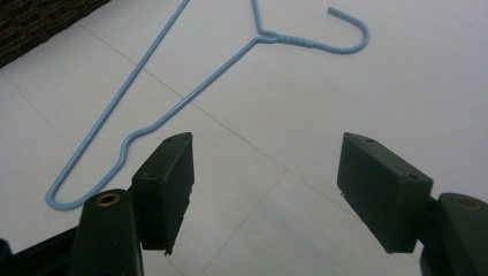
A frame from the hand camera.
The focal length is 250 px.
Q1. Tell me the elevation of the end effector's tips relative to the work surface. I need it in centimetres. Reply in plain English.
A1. I'd estimate 6.1 cm.

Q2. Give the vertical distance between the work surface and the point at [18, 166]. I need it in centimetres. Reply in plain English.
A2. Its height is 0.0 cm.

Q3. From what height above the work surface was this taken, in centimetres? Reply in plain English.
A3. The camera is at 16.3 cm.

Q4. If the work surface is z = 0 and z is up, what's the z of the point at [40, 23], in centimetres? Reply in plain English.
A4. It's 1.7 cm up.

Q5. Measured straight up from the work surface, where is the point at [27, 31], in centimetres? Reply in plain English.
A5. It's 1.7 cm up.

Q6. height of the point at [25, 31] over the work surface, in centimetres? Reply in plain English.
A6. Its height is 1.8 cm.

